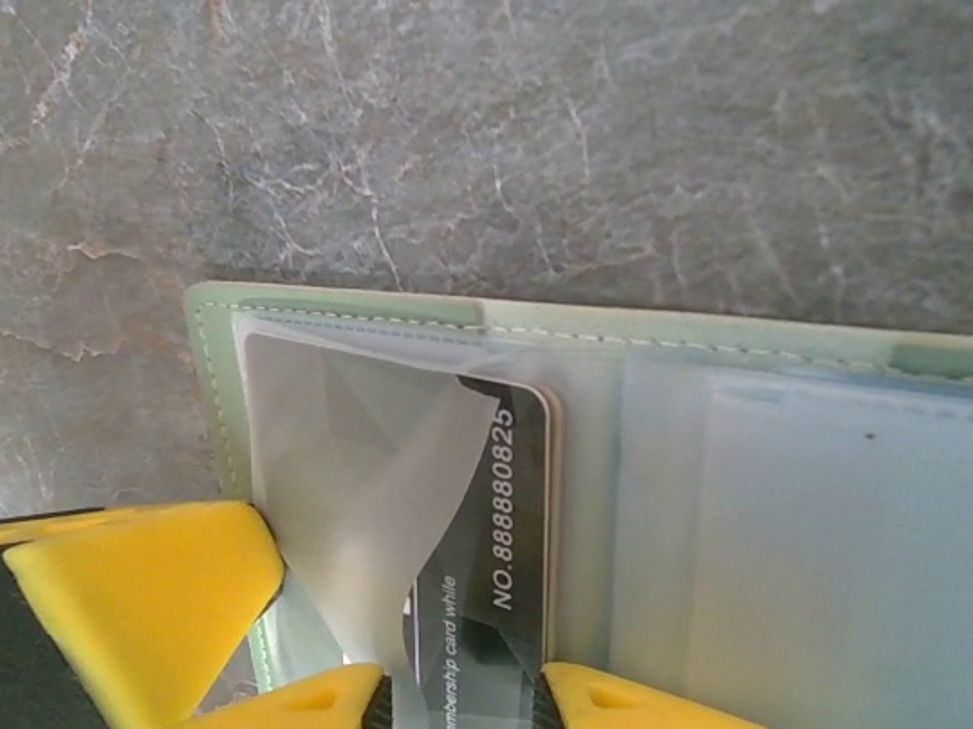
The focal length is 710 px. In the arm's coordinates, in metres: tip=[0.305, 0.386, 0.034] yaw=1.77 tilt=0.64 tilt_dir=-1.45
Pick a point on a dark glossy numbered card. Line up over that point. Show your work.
Dark glossy numbered card: at (511, 488)
Where the gripper would land: (494, 661)
Gap right in the picture ≈ 0.001 m
Gap up in the picture ≈ 0.027 m
Picture right, in the arm's axes = (cos(yaw), sin(yaw)) = (cos(1.77), sin(1.77)) = (-0.198, 0.980)
Picture up, in the arm's axes = (-sin(yaw), cos(yaw)) = (-0.980, -0.198)
Move = gap right * picture right + gap up * picture up = 0.001 * (-0.198, 0.980) + 0.027 * (-0.980, -0.198) = (-0.027, -0.004) m
Target = tip + move = (0.305, 0.386) + (-0.027, -0.004) = (0.278, 0.382) m
Length of the move = sqrt((-0.027)^2 + (-0.004)^2) = 0.027 m
Lined up already (within 0.02 m)? 0.027 >= 0.02, so no
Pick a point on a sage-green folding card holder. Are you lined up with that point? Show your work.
Sage-green folding card holder: at (345, 309)
Where the gripper would land: (494, 661)
Gap right in the picture ≈ -0.030 m
Gap up in the picture ≈ 0.045 m
Picture right, in the arm's axes = (cos(yaw), sin(yaw)) = (cos(1.77), sin(1.77)) = (-0.198, 0.980)
Picture up, in the arm's axes = (-sin(yaw), cos(yaw)) = (-0.980, -0.198)
Move = gap right * picture right + gap up * picture up = -0.030 * (-0.198, 0.980) + 0.045 * (-0.980, -0.198) = (-0.038, -0.038) m
Target = tip + move = (0.305, 0.386) + (-0.038, -0.038) = (0.267, 0.348) m
Length of the move = sqrt((-0.038)^2 + (-0.038)^2) = 0.054 m
Lined up (within 0.02 m)? 0.054 >= 0.02, so no
